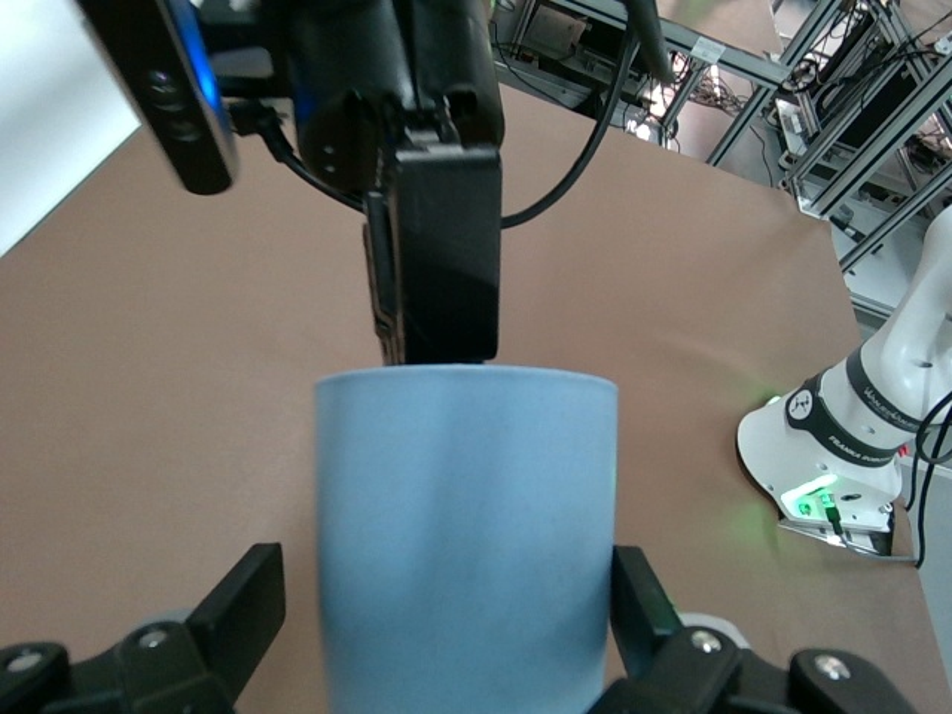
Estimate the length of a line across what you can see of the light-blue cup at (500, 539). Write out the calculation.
Actual size ~ 7.1 cm
Edges: (319, 539), (612, 539)
Size in pixels = 612 - 319 = 293 px
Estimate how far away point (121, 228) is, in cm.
71.4
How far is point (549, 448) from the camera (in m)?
0.128
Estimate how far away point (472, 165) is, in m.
0.158
